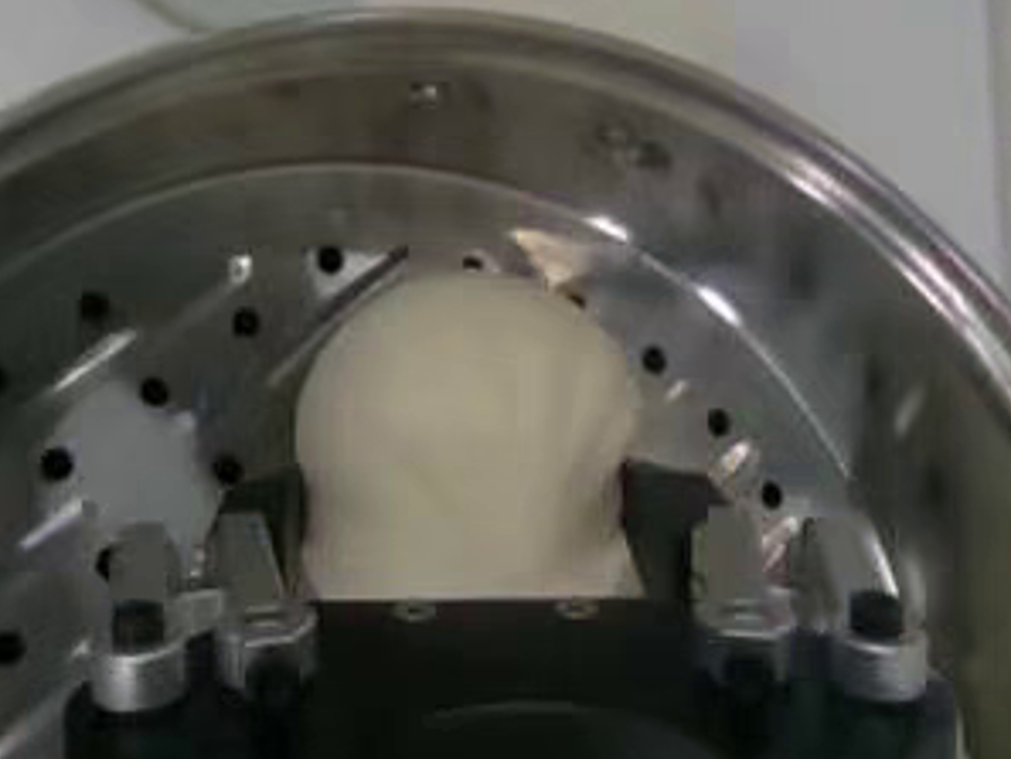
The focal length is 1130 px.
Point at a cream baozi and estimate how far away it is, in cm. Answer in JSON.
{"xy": [461, 406], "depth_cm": 22.7}
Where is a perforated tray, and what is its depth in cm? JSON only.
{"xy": [5, 576], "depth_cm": 22.4}
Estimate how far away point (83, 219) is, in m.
0.24
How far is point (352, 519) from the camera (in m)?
0.23
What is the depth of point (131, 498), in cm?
23.6
